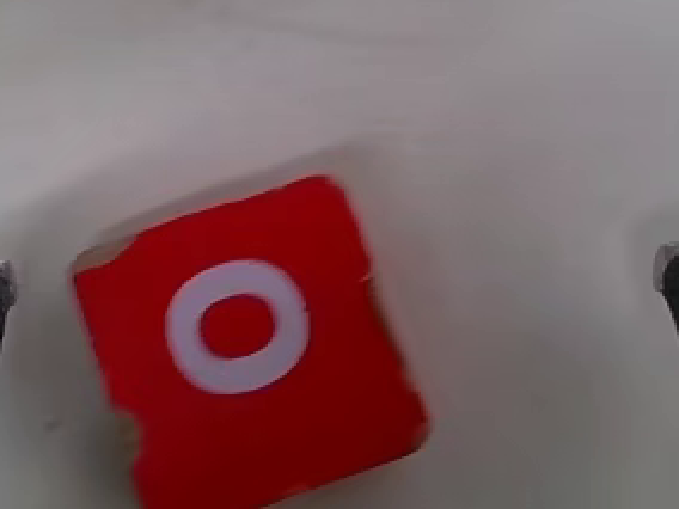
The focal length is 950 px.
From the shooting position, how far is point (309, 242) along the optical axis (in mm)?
102

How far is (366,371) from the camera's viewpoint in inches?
3.94

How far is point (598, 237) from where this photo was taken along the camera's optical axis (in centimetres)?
11.0

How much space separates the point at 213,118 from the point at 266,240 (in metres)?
0.018

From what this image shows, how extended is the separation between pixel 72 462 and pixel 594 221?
64 mm

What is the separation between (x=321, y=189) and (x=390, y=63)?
0.021m

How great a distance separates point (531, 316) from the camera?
0.106m

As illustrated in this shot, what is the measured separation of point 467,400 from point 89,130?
2.05 inches

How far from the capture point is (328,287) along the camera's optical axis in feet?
0.332

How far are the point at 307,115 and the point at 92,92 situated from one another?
0.083 feet

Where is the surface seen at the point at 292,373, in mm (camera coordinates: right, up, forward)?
(-5, -12, 99)

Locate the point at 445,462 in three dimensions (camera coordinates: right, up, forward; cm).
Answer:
(1.1, -2.2, 10.2)

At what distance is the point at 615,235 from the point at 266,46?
46 millimetres

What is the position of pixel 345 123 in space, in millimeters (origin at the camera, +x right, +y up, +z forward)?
(1, 16, 111)

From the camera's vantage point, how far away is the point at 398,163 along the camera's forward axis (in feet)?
0.361

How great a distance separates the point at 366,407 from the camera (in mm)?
100

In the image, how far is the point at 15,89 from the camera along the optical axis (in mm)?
107

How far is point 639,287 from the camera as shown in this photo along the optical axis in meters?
0.109
